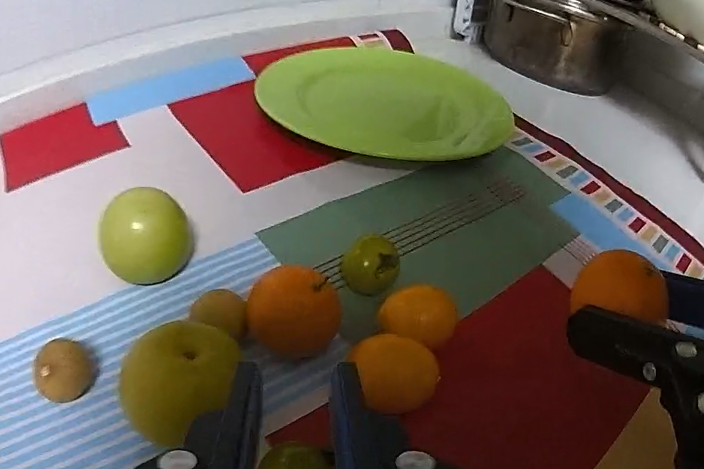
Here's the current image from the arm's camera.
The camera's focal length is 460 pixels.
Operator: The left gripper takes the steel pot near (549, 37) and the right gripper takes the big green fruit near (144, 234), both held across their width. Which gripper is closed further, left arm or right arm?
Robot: Right arm.
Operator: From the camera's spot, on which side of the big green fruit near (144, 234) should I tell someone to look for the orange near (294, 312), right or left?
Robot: Right.
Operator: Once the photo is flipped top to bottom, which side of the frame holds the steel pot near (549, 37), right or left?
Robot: Right.
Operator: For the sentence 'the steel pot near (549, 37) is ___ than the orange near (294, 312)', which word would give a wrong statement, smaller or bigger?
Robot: Smaller.
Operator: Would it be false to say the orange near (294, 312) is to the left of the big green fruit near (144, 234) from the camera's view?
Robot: Yes.
